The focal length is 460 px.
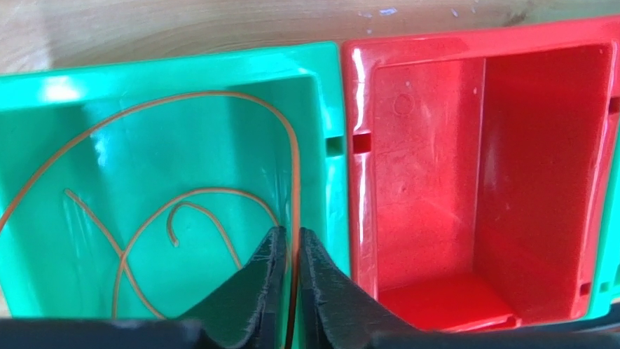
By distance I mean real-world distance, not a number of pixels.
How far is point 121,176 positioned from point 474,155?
196 mm

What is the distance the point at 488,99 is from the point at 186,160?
16.8 cm

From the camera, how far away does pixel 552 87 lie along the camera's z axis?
0.212 m

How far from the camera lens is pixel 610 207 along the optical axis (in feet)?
0.674

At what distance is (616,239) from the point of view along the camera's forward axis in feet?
0.693

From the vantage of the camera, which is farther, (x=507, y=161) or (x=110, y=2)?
(x=507, y=161)

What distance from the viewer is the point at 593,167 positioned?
199mm

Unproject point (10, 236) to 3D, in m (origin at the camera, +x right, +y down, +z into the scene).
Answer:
(-0.094, 0.019, 0.137)

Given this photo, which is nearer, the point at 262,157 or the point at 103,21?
the point at 103,21

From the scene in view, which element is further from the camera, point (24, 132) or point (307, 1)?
point (307, 1)

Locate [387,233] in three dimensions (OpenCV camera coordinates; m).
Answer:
(0.045, 0.035, 0.269)

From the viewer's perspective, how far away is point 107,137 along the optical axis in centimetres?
21.1

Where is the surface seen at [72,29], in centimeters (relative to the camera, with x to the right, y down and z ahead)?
(-10.4, -6.3, 19.5)

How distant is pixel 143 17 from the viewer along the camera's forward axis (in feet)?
0.661

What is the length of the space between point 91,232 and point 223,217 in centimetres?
6.5

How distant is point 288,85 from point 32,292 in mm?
114

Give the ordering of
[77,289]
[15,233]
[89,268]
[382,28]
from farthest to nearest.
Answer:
[382,28]
[89,268]
[77,289]
[15,233]

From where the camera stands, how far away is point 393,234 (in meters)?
0.271

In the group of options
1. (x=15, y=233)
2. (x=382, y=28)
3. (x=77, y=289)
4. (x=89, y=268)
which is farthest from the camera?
(x=382, y=28)

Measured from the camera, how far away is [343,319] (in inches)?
3.08

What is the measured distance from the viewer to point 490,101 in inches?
10.11

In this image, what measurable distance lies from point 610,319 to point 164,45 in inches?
15.55

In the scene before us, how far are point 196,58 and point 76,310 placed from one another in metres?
0.120
